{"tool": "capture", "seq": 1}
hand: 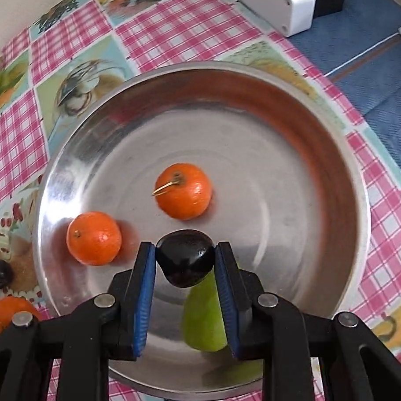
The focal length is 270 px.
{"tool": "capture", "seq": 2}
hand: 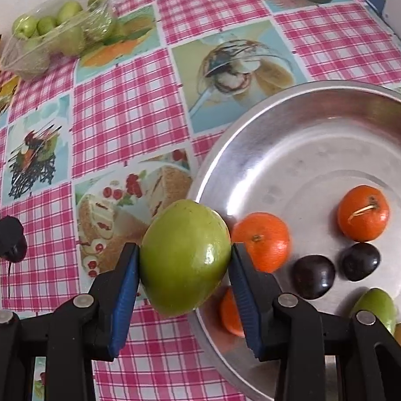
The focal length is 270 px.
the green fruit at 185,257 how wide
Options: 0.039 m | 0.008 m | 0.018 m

0.039 m

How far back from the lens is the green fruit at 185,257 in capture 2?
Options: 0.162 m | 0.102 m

0.102 m

